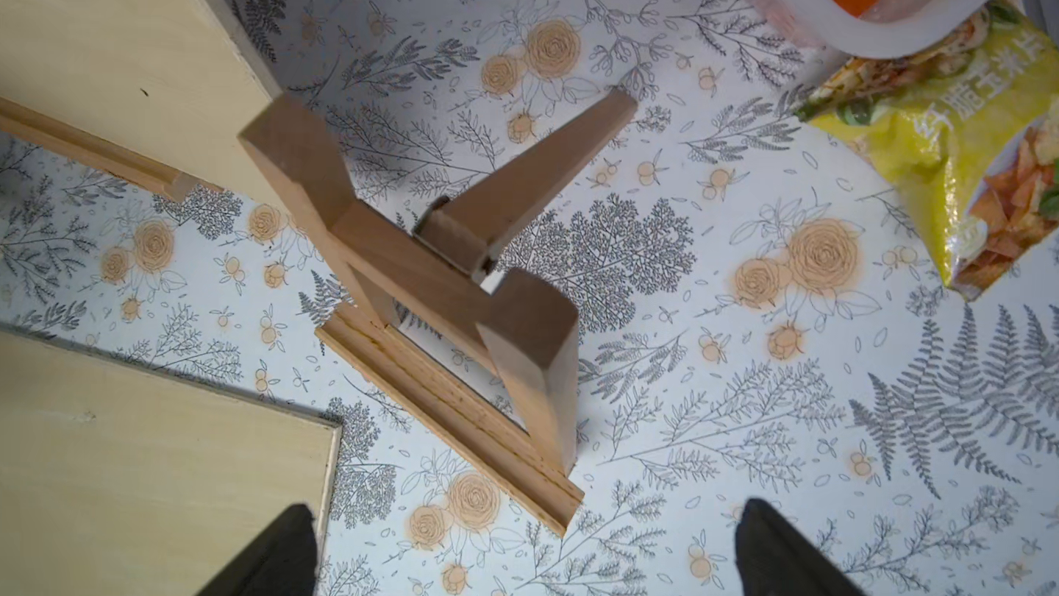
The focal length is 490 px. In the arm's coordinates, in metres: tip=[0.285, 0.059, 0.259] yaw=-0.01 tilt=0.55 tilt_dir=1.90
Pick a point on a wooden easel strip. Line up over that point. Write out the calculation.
Wooden easel strip: at (398, 368)
Going straight down, the gripper lands at: (595, 350)
Error right in the picture: about -0.118 m
Error up in the picture: about -0.008 m
Picture right, in the arm's axes = (cos(yaw), sin(yaw)) = (cos(-0.01), sin(-0.01)) = (1.000, -0.010)
Picture up, in the arm's axes = (-sin(yaw), cos(yaw)) = (0.010, 1.000)
Move = error right * picture right + error up * picture up = -0.118 * (1.000, -0.010) + (-0.008) * (0.010, 1.000) = (-0.118, -0.007) m
Goal = tip + move = (0.285, 0.059) + (-0.118, -0.007) = (0.167, 0.052) m
Distance to move = sqrt((-0.118)^2 + (-0.007)^2) = 0.118 m
Lined up before the move (within 0.02 m)? 0.118 >= 0.02, so no
